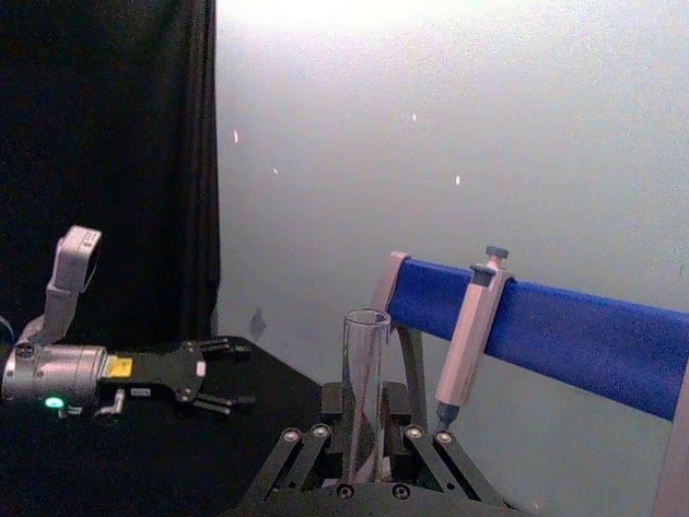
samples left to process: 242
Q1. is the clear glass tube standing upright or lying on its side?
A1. the glass tube is upright.

Q2. camera to pixel [149, 310] distance pls
A2. 104.5 cm

Q3. For pixel [185, 226] and pixel [382, 251], whose distance to the camera is larger?
A3. Pixel [185, 226]

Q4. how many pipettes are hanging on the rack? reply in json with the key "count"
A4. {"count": 1}

Q5. How far does the camera sit from pixel [235, 333]?
A5. 103.2 cm

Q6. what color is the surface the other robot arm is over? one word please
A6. black

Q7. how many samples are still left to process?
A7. there are 242 samples left to process.

Q8. What's the camera's distance to the tube at [365, 382]?
A8. 14.4 cm

